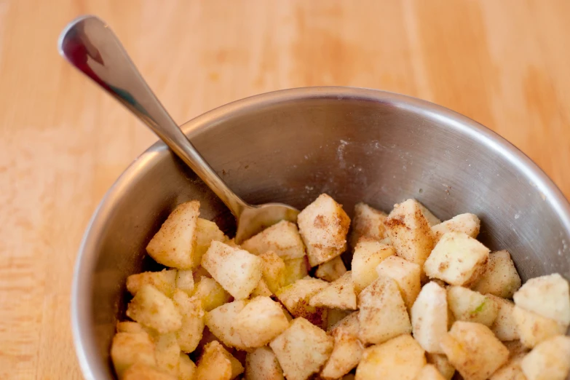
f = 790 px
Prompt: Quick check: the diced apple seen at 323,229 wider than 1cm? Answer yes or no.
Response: yes

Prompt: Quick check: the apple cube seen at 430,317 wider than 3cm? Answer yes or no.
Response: no

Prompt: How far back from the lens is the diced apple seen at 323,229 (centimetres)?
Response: about 35.1cm

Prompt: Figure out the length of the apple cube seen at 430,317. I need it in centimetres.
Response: about 2.7cm

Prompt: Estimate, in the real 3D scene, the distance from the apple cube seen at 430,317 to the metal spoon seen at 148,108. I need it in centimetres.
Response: about 13.7cm

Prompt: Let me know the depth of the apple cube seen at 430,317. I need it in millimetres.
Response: about 302mm

